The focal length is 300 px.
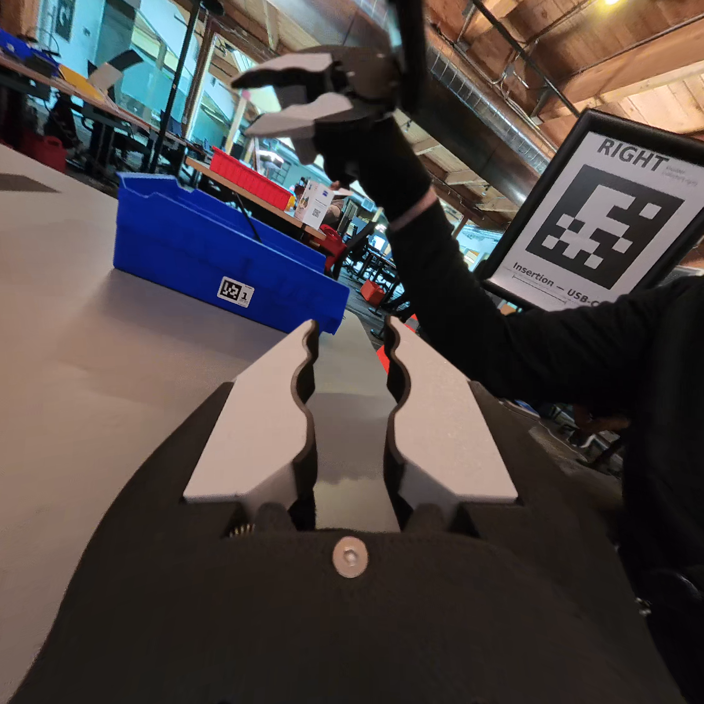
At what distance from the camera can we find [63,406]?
179 mm

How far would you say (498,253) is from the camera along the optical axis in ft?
1.844

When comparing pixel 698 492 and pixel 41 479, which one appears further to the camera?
pixel 698 492

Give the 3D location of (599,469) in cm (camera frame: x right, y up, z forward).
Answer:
(194.2, -92.3, 231.9)

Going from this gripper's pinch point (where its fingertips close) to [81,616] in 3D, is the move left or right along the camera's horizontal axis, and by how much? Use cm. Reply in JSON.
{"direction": "left", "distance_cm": 4.2}

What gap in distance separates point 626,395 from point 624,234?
28.9 centimetres

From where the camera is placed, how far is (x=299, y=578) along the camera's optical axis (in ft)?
0.153

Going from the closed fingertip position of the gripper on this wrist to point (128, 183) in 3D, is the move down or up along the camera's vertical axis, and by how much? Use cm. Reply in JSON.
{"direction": "up", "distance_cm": 17.0}

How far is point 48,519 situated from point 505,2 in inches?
162.87

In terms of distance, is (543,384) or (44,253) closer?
(44,253)

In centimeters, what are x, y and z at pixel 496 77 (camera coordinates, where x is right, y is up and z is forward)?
(171.0, 324.8, 349.1)

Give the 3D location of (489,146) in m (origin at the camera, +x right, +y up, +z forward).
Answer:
(1.815, 2.722, 3.904)

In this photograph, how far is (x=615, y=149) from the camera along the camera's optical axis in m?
0.472

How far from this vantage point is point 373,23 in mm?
3153

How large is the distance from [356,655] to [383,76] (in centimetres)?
39.2

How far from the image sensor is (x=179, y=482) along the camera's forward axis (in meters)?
0.065

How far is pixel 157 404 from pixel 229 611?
210 millimetres

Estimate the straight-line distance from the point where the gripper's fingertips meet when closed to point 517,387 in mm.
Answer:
363

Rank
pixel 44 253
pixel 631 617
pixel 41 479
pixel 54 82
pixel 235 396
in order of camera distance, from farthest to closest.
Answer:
pixel 54 82
pixel 44 253
pixel 41 479
pixel 235 396
pixel 631 617

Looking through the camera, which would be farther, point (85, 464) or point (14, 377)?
point (14, 377)

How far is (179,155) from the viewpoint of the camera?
4.475 m

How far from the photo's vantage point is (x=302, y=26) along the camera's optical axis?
320.4 centimetres

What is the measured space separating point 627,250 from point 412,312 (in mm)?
4083

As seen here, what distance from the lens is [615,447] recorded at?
2391 millimetres

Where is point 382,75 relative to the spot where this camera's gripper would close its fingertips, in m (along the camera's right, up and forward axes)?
(0.030, 0.250, 0.132)

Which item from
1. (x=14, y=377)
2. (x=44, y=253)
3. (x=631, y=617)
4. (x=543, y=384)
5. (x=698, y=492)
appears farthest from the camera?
(x=543, y=384)

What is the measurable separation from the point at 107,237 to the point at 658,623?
0.725 meters
